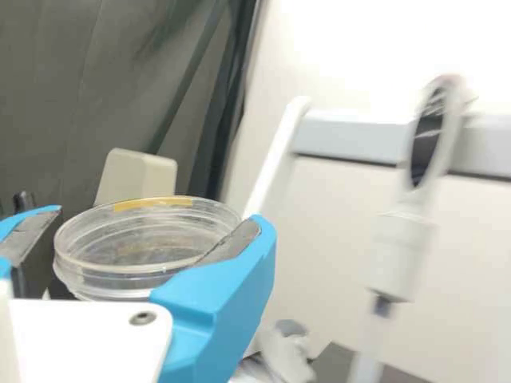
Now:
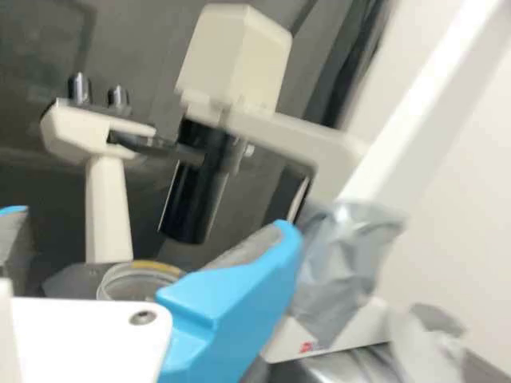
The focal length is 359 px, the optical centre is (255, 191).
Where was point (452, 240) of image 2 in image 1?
[319, 260]
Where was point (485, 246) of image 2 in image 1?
[341, 260]
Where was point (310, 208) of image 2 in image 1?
hidden
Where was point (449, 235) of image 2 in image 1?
[317, 256]
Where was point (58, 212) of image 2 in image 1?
out of view
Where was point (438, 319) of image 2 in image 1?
[292, 328]
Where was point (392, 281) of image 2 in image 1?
[284, 301]
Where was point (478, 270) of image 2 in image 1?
[340, 279]
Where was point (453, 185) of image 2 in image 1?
[313, 217]
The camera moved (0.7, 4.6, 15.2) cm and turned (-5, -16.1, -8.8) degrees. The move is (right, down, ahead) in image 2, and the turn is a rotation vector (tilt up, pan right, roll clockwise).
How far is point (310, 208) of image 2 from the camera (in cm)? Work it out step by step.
Same point in image 1: hidden, so can't triangulate
Estimated depth ≈ 20.1 cm
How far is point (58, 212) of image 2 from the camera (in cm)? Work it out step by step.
Same point in image 1: out of view, so can't triangulate
Estimated depth ≈ 70.4 cm
